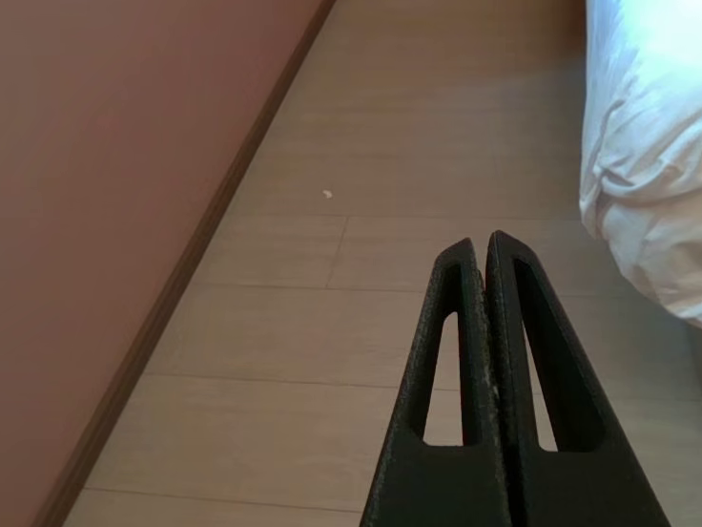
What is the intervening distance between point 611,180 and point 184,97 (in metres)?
0.86

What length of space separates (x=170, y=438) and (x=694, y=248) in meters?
0.76

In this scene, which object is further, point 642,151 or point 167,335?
point 167,335

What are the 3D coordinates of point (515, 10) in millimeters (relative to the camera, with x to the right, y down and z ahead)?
(498, -760, 1848)

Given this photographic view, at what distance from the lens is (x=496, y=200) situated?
1221 mm

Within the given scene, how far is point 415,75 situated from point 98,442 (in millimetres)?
1149

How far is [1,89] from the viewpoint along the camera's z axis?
2.589 feet

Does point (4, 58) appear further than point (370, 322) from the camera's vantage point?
No

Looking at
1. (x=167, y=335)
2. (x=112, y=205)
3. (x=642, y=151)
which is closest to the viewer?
(x=642, y=151)

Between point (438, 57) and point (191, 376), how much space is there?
1.11 meters

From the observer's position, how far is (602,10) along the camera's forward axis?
0.63 m

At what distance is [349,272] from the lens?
113.5 centimetres

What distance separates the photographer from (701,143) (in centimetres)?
44.3

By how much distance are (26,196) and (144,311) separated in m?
0.29

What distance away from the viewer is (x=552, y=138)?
133.9cm

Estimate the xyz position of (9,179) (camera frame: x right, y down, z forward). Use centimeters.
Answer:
(-40.1, -9.9, 79.8)

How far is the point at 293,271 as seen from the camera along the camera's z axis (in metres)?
1.16

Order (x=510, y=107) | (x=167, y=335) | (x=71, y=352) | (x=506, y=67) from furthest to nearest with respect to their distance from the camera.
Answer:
(x=506, y=67), (x=510, y=107), (x=167, y=335), (x=71, y=352)

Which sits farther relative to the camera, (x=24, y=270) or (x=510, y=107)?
(x=510, y=107)

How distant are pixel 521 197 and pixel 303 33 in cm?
85.3

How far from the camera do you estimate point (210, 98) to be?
125.5 cm

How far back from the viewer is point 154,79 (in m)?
1.08

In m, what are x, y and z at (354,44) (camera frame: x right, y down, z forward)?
(0.018, -0.621, 1.806)
